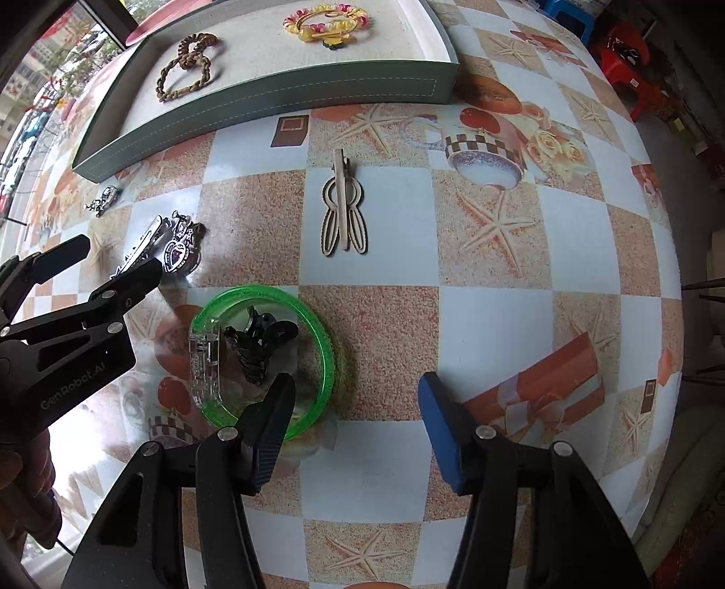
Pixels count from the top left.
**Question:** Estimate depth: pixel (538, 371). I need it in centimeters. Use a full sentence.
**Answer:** Along the camera's viewing axis, pixel (538, 371) is 12.1cm out.

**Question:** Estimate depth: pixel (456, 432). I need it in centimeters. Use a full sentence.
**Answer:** Along the camera's viewing axis, pixel (456, 432) is 7.5cm out.

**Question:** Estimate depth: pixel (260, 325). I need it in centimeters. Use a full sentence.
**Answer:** Along the camera's viewing axis, pixel (260, 325) is 11.6cm out.

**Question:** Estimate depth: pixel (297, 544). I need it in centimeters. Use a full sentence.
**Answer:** Along the camera's viewing axis, pixel (297, 544) is 12.1cm out.

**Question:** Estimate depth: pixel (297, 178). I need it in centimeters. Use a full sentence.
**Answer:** Along the camera's viewing axis, pixel (297, 178) is 13.5cm out.

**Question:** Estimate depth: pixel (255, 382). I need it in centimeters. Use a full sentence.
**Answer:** Along the camera's viewing axis, pixel (255, 382) is 12.4cm out.

